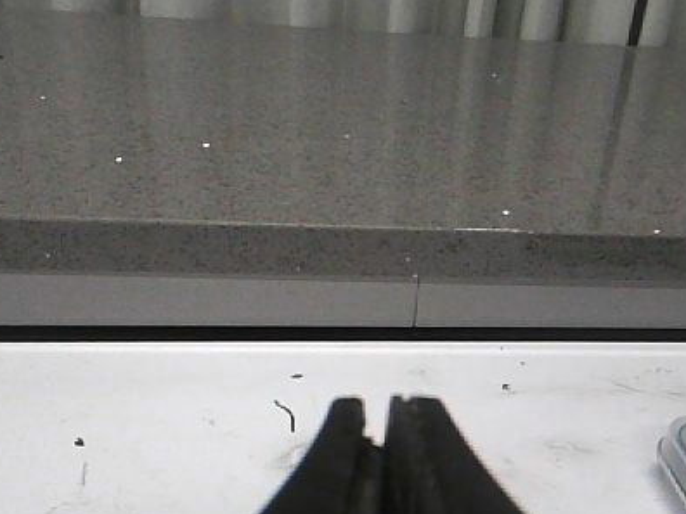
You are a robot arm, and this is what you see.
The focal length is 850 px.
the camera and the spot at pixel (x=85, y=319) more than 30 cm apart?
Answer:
yes
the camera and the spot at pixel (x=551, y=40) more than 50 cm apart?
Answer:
yes
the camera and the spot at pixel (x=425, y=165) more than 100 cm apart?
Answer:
no
